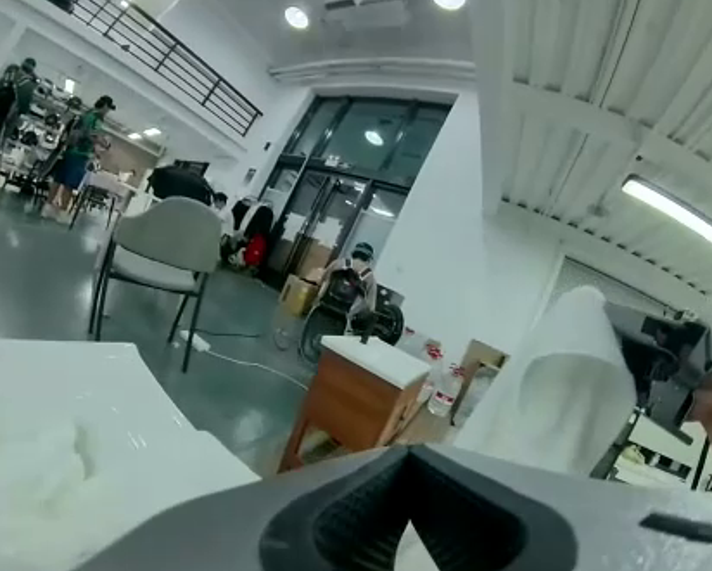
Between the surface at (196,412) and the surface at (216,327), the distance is 1.12m.
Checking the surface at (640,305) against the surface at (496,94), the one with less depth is the surface at (496,94).
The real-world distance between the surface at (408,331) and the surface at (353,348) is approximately 1.92m.
